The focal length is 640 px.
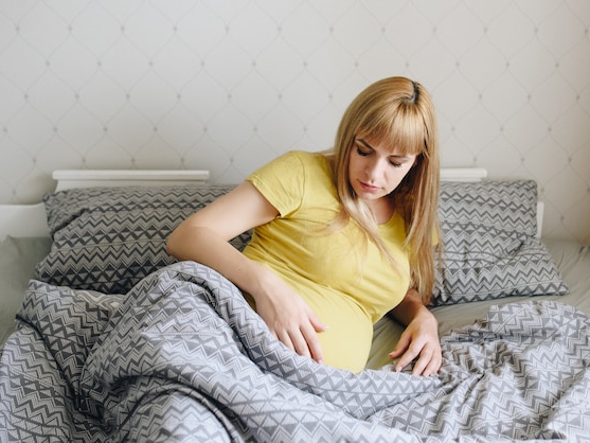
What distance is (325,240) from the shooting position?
1350 millimetres

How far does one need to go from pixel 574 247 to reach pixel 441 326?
2.40 ft

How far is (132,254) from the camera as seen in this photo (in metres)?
1.66

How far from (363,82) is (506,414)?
3.66ft

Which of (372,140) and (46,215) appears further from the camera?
(46,215)

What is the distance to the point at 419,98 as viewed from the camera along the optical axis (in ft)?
4.30

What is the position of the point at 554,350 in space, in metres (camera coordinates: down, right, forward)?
(0.28, 0.56, 1.38)

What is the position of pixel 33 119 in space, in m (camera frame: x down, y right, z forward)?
(-0.31, -0.78, 1.92)

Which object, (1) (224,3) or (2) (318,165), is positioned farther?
(1) (224,3)

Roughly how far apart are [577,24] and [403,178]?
948 millimetres

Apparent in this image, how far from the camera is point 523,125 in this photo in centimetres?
204

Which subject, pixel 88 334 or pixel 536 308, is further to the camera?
pixel 536 308

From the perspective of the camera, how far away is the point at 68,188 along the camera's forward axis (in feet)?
6.36

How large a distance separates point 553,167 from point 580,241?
0.95 feet

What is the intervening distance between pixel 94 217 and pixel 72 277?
0.58ft

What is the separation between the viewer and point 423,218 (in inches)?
56.5

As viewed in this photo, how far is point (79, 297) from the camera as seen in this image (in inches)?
53.1

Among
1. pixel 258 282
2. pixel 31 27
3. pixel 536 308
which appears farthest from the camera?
pixel 31 27

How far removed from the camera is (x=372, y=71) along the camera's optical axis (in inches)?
76.8

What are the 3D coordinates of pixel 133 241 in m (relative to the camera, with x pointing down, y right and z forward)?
(0.05, -0.42, 1.68)

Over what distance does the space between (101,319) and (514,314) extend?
0.91 meters

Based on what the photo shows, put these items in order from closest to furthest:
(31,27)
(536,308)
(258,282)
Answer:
(258,282) → (536,308) → (31,27)

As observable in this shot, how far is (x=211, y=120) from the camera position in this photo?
1959mm
